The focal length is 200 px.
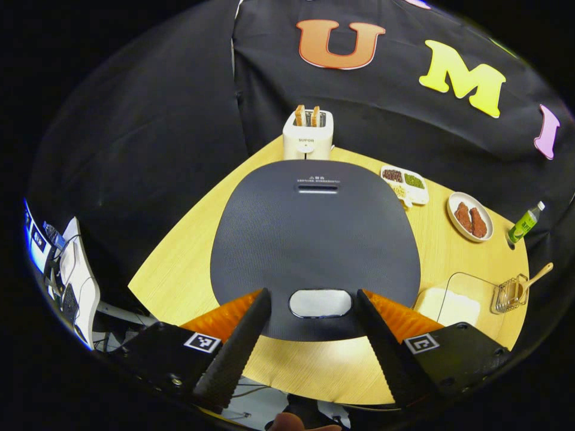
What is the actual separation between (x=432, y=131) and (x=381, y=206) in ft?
1.863

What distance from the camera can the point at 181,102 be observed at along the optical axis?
19.50 inches

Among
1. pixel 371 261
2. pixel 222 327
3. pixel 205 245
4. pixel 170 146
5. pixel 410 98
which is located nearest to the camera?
pixel 222 327

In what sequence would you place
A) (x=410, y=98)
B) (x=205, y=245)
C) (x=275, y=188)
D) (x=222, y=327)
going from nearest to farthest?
1. (x=222, y=327)
2. (x=275, y=188)
3. (x=205, y=245)
4. (x=410, y=98)

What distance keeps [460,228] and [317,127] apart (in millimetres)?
463

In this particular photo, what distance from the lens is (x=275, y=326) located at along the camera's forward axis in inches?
5.07

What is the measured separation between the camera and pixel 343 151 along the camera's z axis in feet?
1.902

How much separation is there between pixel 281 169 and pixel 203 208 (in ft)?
0.903

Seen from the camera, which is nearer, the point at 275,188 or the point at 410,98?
the point at 275,188

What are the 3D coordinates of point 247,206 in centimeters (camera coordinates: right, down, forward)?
(-4.3, -1.1, 20.1)

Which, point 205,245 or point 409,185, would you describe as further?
point 409,185

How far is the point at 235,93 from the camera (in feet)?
2.057

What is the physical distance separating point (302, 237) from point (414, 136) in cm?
63.8

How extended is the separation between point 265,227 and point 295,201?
4.6 centimetres

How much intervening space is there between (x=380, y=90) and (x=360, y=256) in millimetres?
643

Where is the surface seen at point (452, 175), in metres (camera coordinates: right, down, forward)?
(0.624, -0.182, 0.517)

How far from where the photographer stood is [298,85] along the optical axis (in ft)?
1.816

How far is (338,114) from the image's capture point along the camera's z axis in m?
0.584

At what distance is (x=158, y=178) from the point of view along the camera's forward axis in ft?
2.037

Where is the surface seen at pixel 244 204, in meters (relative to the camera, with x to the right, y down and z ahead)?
(-0.047, -0.013, 0.203)

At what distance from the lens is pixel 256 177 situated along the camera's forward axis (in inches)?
9.06

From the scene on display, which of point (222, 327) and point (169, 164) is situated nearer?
point (222, 327)

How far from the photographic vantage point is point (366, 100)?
502 millimetres
